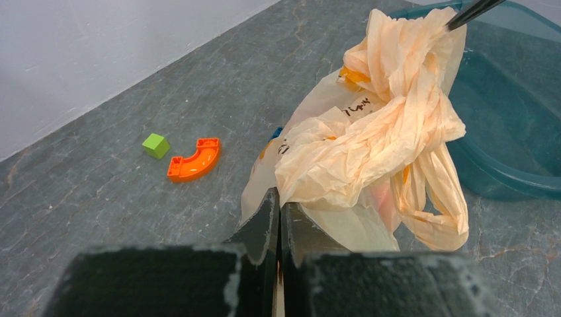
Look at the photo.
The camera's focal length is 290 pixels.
Q1. How wide must the gripper open to fit around the green block located at column 157, row 145 in cm?
A1. 3.3 cm

Q2. how far the green block located at column 157, row 145 from the bag located at column 357, row 151
Measure in cm.
A2. 36.4 cm

